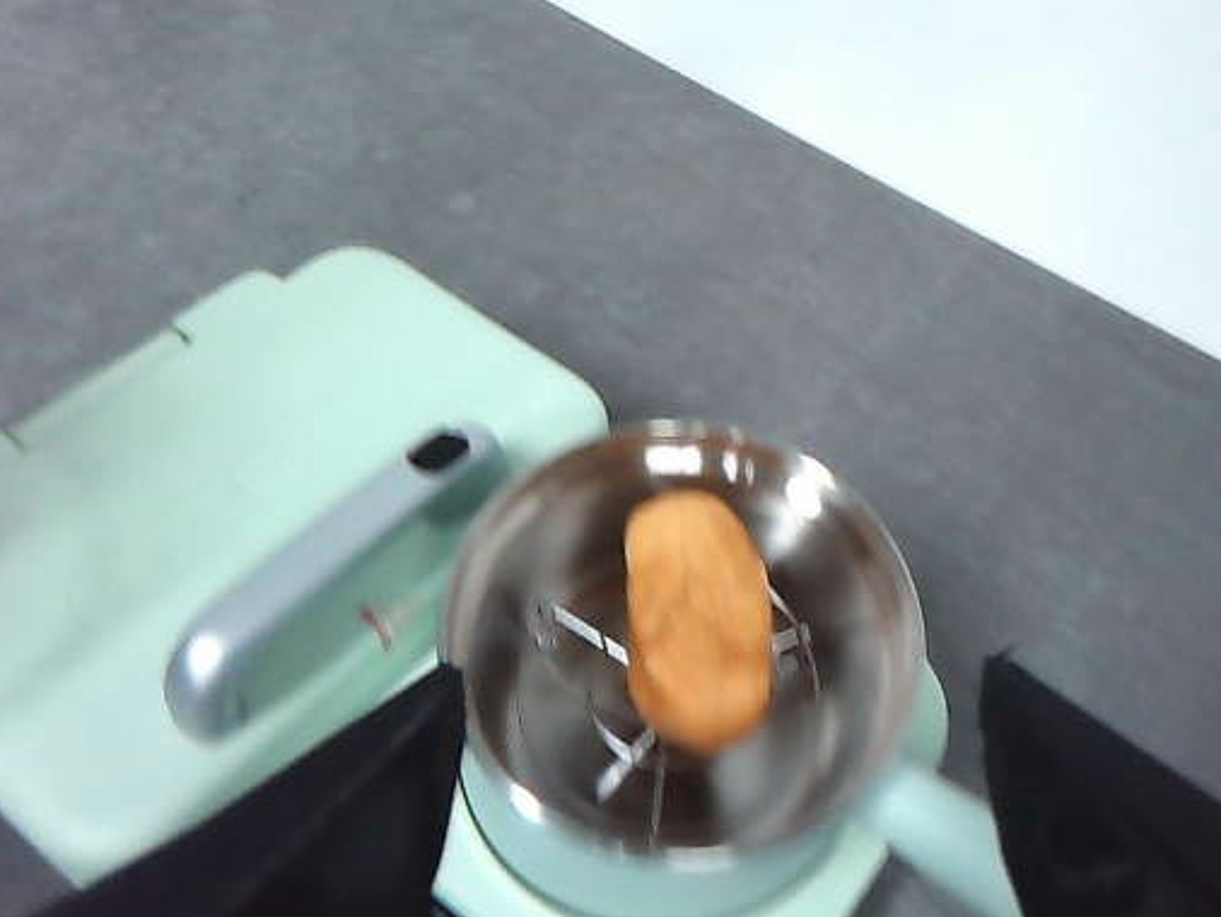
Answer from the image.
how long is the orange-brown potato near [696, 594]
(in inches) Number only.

3.5

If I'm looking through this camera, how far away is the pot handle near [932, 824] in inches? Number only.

13.5

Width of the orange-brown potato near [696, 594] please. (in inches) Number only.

1.8

